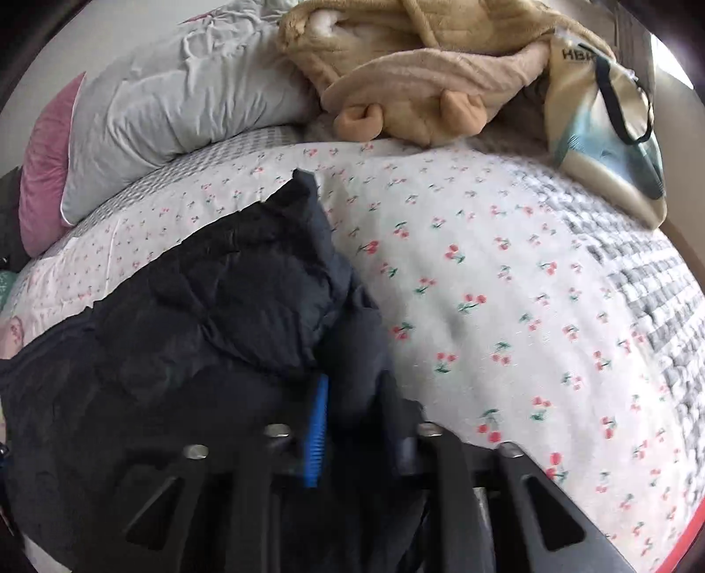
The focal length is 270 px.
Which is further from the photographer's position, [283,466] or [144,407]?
[144,407]

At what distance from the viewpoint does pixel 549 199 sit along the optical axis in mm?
218

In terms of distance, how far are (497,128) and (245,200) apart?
1.558 ft

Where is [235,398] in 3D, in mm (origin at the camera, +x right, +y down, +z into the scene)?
(-63, 48, 129)

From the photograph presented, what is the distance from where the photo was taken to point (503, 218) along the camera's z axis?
19.8 cm

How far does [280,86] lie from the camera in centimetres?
44.6

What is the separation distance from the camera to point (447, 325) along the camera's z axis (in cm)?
15.3

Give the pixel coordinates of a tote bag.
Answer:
(607, 132)

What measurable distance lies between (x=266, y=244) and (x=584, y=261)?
0.25m

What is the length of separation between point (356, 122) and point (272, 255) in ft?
0.92

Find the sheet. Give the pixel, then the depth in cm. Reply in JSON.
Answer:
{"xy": [506, 308], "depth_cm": 14.9}

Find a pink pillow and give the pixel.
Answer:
(44, 167)

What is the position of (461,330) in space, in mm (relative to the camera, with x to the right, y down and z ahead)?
(62, 13, 148)

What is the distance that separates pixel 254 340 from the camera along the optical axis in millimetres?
137

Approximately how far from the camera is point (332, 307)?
14.5 centimetres

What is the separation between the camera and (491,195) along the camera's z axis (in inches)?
8.62

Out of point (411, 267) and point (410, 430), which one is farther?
point (411, 267)

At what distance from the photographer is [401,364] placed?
0.15m

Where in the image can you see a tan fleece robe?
[422, 57]

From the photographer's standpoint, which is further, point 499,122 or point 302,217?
point 499,122

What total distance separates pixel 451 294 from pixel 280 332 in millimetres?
105
